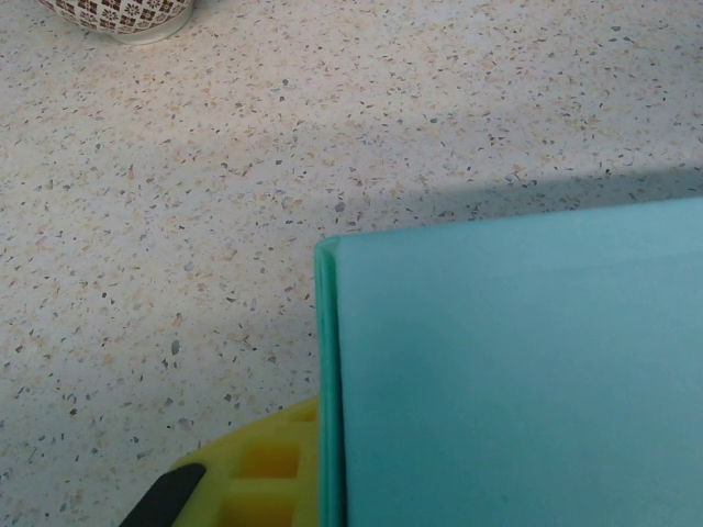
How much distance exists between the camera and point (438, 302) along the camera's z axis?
0.219ft

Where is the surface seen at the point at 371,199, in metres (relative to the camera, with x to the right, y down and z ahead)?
(0.009, -0.027, 0.182)

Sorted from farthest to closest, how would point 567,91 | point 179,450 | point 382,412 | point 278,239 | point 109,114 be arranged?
point 109,114
point 567,91
point 278,239
point 179,450
point 382,412

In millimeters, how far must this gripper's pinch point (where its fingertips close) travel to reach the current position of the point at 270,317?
77

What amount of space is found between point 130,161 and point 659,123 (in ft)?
0.80

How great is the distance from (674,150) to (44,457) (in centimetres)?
27.1

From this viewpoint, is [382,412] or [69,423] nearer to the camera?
[382,412]

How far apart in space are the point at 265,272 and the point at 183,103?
11.2 centimetres

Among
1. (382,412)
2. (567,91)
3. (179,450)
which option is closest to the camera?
(382,412)

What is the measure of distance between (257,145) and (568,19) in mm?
174

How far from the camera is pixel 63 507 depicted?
13.9 centimetres

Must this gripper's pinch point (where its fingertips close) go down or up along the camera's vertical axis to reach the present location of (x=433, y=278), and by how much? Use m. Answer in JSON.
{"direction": "up", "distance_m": 0.032}

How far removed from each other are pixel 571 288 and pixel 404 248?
0.03 m

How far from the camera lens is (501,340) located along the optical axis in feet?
0.21

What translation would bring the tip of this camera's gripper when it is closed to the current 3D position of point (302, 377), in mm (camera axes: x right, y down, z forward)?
(-18, 6, 58)

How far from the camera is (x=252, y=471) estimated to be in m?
0.06

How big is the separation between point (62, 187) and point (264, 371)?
0.14m

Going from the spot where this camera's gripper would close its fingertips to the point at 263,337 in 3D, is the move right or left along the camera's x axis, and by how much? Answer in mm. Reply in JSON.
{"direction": "left", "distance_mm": 34}

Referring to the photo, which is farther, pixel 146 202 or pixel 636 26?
pixel 636 26

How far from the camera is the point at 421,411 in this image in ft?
0.20

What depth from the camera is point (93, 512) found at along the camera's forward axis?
5.42 inches

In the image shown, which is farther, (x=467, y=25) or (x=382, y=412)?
(x=467, y=25)

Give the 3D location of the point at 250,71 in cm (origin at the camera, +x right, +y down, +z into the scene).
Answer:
(-5.3, -10.1, 22.6)

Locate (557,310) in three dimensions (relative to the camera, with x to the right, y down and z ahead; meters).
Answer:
(0.032, 0.007, 0.066)

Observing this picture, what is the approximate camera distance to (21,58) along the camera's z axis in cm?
25.0

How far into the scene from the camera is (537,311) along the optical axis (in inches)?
2.58

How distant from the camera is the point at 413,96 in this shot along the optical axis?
0.678ft
